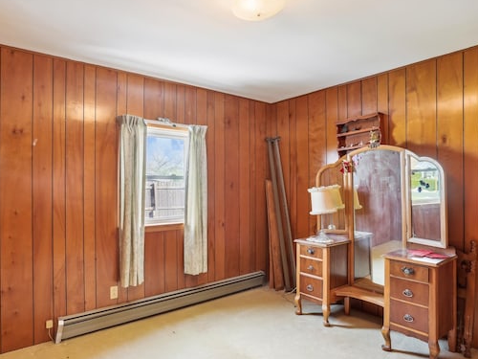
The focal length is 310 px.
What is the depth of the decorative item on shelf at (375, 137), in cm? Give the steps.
Edge pixels: (375, 129), (374, 148)
True size ≈ 17.6 cm
Apparent size = sqrt((375 - 374)^2 + (148 - 129)^2) = 19 px
Depth = focal length * true size / apparent size = 310 * 17.6 / 19 = 287.2 cm
